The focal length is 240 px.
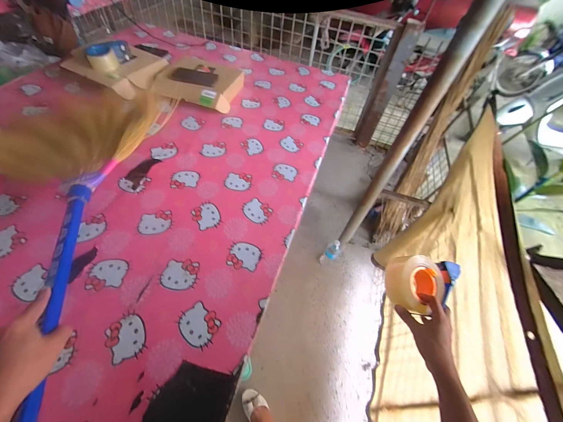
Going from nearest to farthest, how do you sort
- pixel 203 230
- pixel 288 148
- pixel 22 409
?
pixel 22 409
pixel 203 230
pixel 288 148

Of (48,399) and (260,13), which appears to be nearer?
(48,399)

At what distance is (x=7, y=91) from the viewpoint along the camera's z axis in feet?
3.138

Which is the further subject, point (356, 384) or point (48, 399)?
point (356, 384)

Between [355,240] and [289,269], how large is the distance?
0.554 metres

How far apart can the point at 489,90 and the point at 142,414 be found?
5.293 ft

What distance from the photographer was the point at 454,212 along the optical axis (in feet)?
3.396

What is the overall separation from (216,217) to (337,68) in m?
1.143

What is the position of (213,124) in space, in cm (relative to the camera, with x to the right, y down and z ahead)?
(-26.3, -33.1, 93.9)

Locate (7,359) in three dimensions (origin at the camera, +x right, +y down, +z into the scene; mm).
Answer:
(-322, 175, 287)

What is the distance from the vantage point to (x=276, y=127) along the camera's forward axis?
95.6 cm

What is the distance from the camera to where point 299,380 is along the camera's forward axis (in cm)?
124.4

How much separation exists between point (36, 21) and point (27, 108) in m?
1.435

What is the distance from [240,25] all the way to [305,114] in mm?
770

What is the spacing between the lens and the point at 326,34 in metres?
1.230

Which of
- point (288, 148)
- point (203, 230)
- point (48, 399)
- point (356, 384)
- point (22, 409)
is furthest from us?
point (356, 384)

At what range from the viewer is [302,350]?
131.0 cm

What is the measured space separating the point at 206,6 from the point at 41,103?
3.151 ft

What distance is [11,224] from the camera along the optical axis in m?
0.623

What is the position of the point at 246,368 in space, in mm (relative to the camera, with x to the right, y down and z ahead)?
(-175, 779, 1209)

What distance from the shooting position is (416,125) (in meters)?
0.809

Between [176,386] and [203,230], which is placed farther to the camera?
[203,230]

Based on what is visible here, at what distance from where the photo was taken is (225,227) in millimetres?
671
